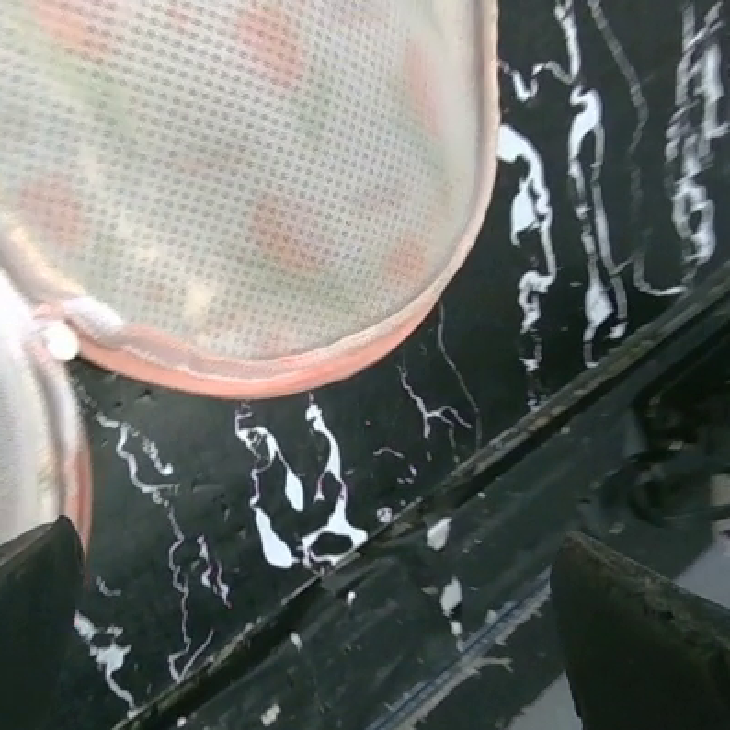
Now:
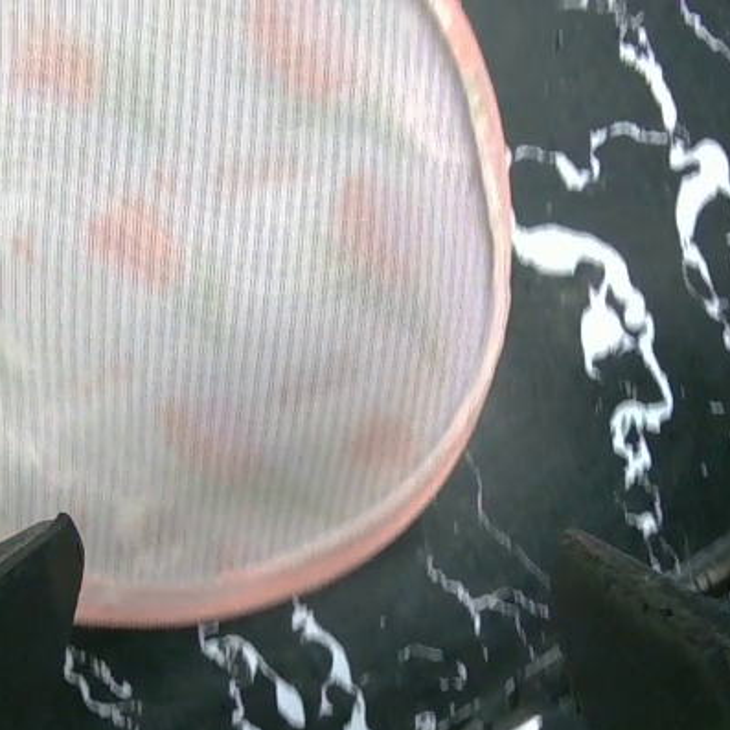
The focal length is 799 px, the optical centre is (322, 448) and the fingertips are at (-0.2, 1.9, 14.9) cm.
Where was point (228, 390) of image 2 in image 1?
[313, 194]
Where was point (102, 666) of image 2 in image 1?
[151, 446]
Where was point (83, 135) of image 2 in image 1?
out of view
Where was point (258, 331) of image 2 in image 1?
[344, 147]
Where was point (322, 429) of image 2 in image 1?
[371, 242]
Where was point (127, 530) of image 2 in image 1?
[194, 312]
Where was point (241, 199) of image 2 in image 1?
[349, 26]
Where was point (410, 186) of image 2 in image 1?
[443, 63]
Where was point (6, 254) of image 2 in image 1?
[161, 10]
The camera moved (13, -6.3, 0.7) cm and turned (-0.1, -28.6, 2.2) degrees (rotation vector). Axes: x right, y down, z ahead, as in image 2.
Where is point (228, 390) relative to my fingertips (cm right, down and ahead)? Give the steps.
Same point in image 1: (313, 194)
Lens distortion: small
Corrected for the turn = (313, 194) rotated by (0.1, 28.6, -2.2) degrees = (734, 152)
Disparity in x = 734 − 228 = 506 px
Pixels from centre = 734 − 322 = 412 px
Depth = (focal length × move right − pixels from centre × move ahead) / disparity = (799 × 13 − 412 × 0.7) / 506 = (10387 − 288.4) / 506 = 10098.6 / 506 = 20.0 cm
Right of the camera = (x − centre x) × depth / focal length = (228 − 322) × 20.0 / 799 = -2.4 cm
Down from the camera = (y − centre y) × depth / focal length = (390 − 448) × 20.0 / 799 = -1.5 cm
From the fingertips = (right, down, depth) − fingertips = (-2.4, -1.5, 20.0) − (-0.2, 1.9, 14.9) = (-2.2, -3.4, 5.1) cm
Between the fingers? no
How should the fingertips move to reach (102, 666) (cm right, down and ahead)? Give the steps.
Same point in image 1: (151, 446)
Lens distortion: small
Corrected for the turn = (151, 446) rotated by (0.1, 28.6, -2.2) degrees = (559, 443)
Disparity in x = 559 − 102 = 457 px
Pixels from centre = 559 − 322 = 237 px
Depth = (focal length × move right − pixels from centre × move ahead) / disparity = (799 × 13 − 237 × 0.7) / 457 = (10387 − 165.9) / 457 = 10221.1 / 457 = 22.4 cm
Right of the camera = (x − centre x) × depth / focal length = (102 − 322) × 22.4 / 799 = -6.2 cm
Down from the camera = (y − centre y) × depth / focal length = (666 − 448) × 22.4 / 799 = 6.1 cm
From the fingertips = (right, down, depth) − fingertips = (-6.2, 6.1, 22.4) − (-0.2, 1.9, 14.9) = (-6.0, 4.2, 7.5) cm
Between the fingers? no
